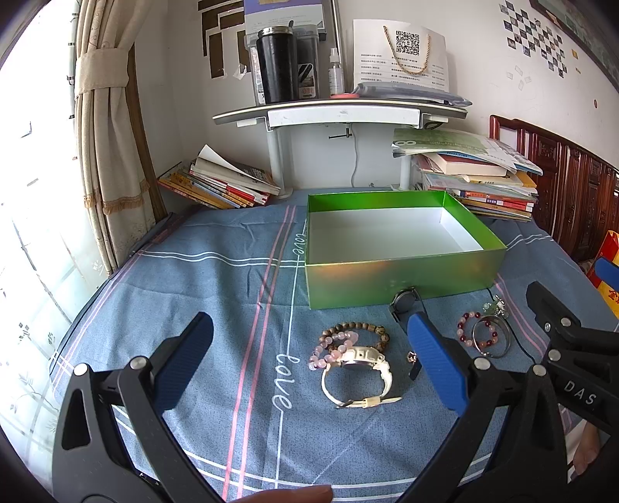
[INFO] distance the spot at (126, 233) to the spot at (324, 196) (cm): 44.0
[INFO] dist the spot at (139, 213) to the spot at (344, 100) (cm): 48.2
[INFO] 3D distance between the spot at (422, 241) and the spot at (171, 307) (cm): 43.3
